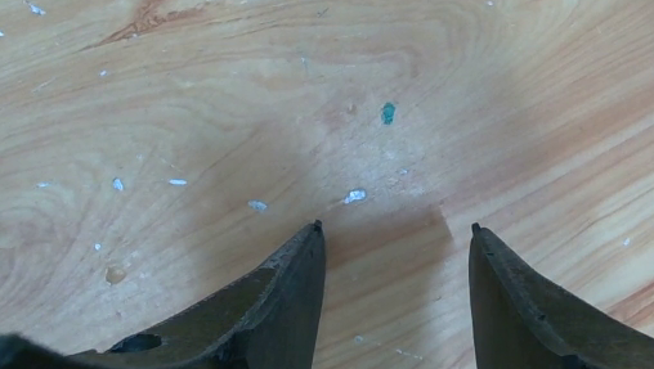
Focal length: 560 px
Please report the distance between the lens and point (537, 233). I need it in m. Round it.

0.16 m

If I'm looking through this camera, how far away is point (431, 57) in m? Round it.

0.16 m

Is point (119, 76) or is point (616, 253) the farther one from the camera?

Point (616, 253)

What depth does the camera see point (270, 237) at in m? Round it.

0.15 m

Depth of point (627, 49) from the viewer in m? Round it.

0.17 m

What is the direct line distance between point (431, 57) and point (616, 253) in m? Round it.

0.09 m

I'm wondering how far point (270, 237) is from point (627, 49). I need it in m. Round it.

0.13 m

